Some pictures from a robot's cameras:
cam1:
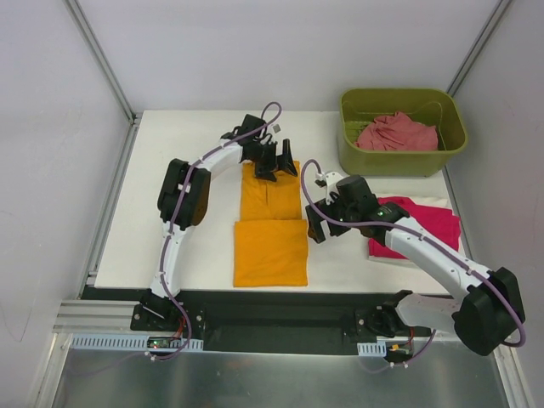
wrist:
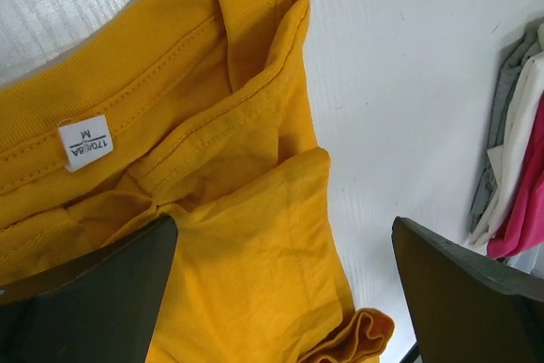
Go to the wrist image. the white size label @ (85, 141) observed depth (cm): 11
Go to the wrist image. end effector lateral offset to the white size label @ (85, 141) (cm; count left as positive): 6
